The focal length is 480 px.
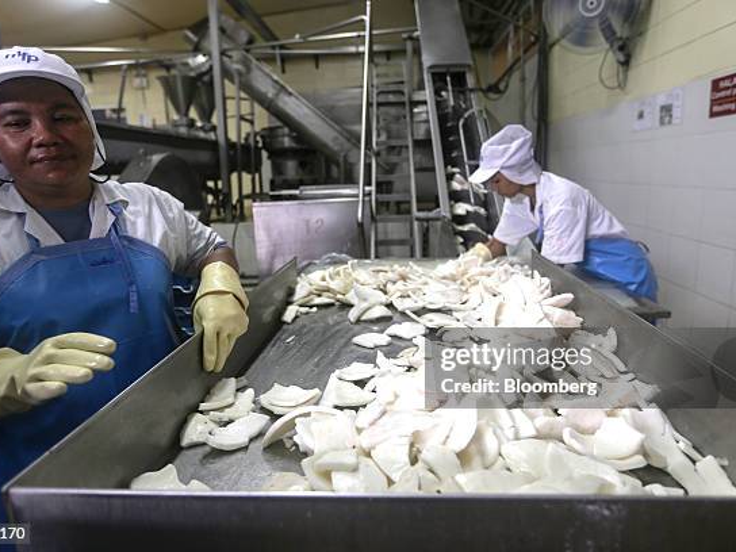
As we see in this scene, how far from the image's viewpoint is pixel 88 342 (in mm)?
939

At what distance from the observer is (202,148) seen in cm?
449

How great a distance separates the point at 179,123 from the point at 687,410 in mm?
5013

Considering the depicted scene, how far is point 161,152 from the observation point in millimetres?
3750

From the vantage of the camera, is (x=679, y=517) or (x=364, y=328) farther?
(x=364, y=328)

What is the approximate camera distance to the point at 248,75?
4.78m

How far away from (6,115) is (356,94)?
499 centimetres

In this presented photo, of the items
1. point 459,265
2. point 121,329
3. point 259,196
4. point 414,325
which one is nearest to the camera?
point 121,329

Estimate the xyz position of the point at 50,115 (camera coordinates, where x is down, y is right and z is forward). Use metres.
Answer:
(-0.38, -0.76, 1.13)

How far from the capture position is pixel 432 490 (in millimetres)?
743

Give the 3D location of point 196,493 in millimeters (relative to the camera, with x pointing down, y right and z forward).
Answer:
(259, -205, 569)

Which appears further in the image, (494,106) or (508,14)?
(494,106)

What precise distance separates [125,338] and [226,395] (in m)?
0.30

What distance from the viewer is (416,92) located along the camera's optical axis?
4767 millimetres

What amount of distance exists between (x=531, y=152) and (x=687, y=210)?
37.5 inches

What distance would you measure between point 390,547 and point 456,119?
12.3ft

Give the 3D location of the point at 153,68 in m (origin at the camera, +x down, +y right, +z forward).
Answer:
(-3.29, -3.41, 7.53)

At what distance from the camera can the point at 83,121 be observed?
1201 millimetres

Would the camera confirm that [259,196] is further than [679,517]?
Yes

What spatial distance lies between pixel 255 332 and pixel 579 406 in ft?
3.06

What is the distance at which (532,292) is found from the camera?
1640mm

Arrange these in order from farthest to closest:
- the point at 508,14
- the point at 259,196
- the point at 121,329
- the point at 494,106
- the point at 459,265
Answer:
the point at 494,106
the point at 508,14
the point at 259,196
the point at 459,265
the point at 121,329

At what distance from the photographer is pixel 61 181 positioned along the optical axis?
1.14 m
